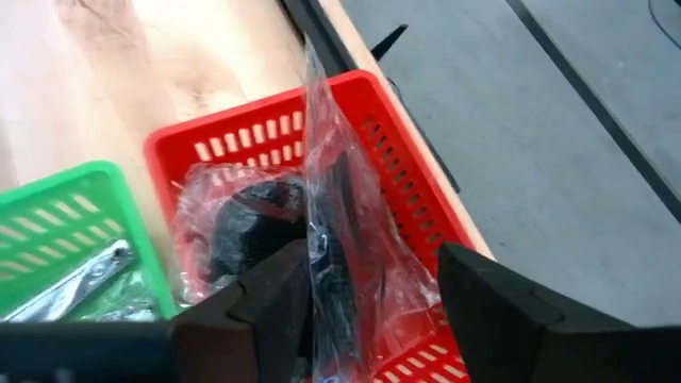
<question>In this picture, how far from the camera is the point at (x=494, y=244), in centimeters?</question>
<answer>Depth: 114.0 centimeters.</answer>
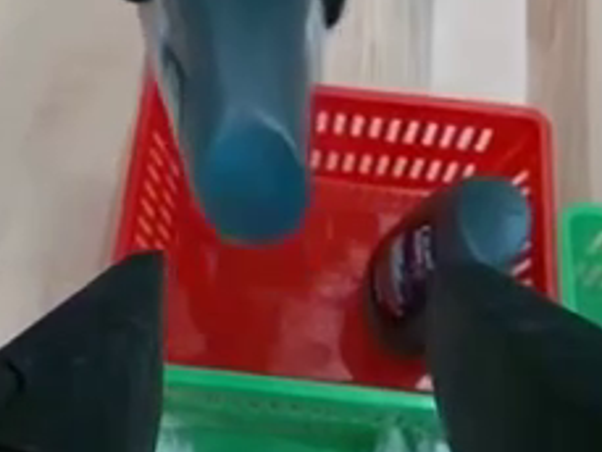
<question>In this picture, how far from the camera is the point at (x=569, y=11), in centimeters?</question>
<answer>Depth: 41.0 centimeters.</answer>
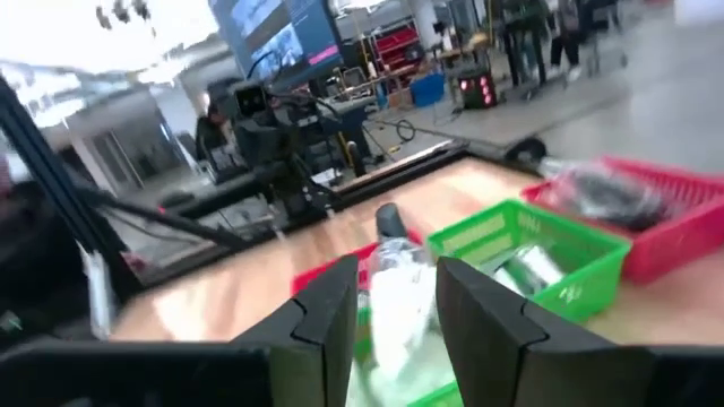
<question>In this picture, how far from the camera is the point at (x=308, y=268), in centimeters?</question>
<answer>Depth: 55.8 centimeters.</answer>
